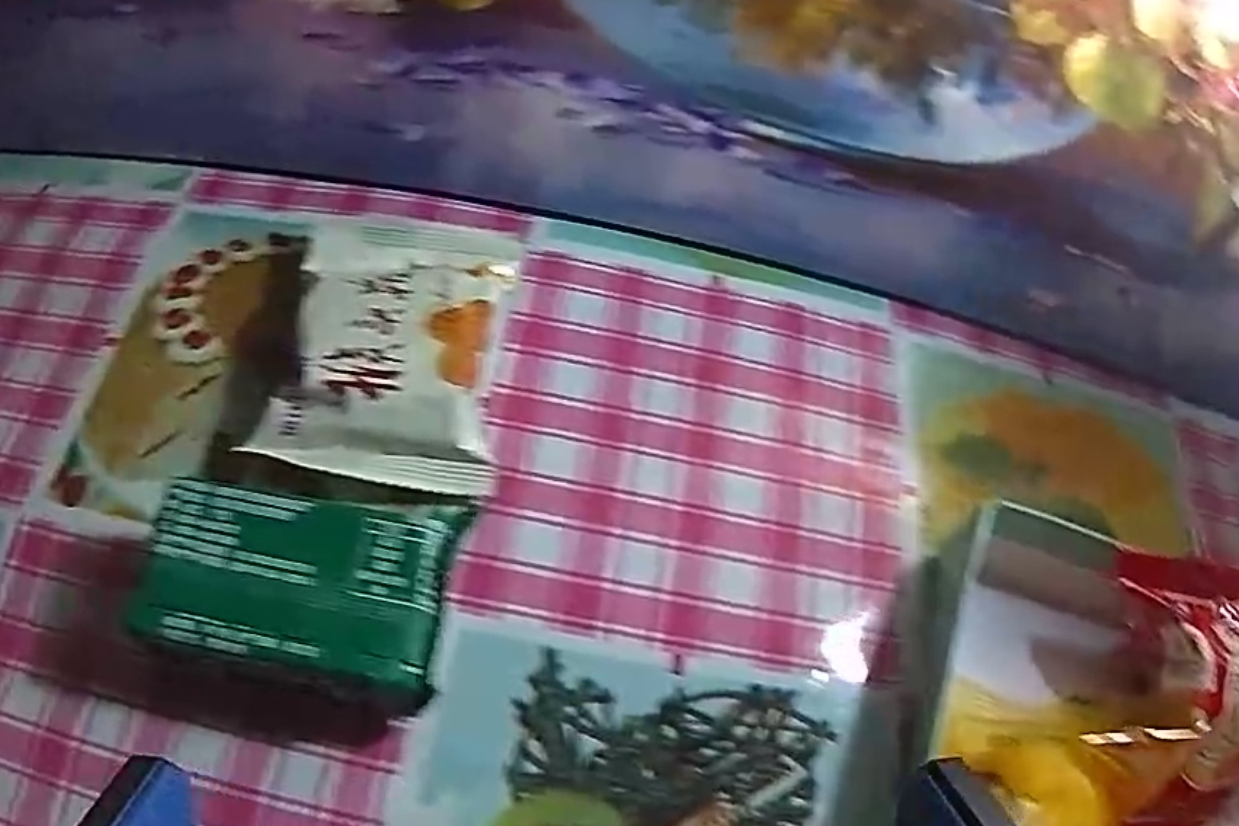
To slide the cream snack packet @ (402, 303) away from the centre of the photo, which side of it should you push on, right or left? Answer in JSON.
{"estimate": "right"}
What sign is the green snack packet @ (322, 592)'s horizontal offset from centre if leftward counts as positive, negative or positive? Answer in JSON.
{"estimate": "positive"}
Picture a shutter sliding up over the image from the bottom. Which gets covered first: the cream snack packet @ (402, 303) or the green snack packet @ (322, 592)? Answer in JSON.
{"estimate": "the green snack packet"}
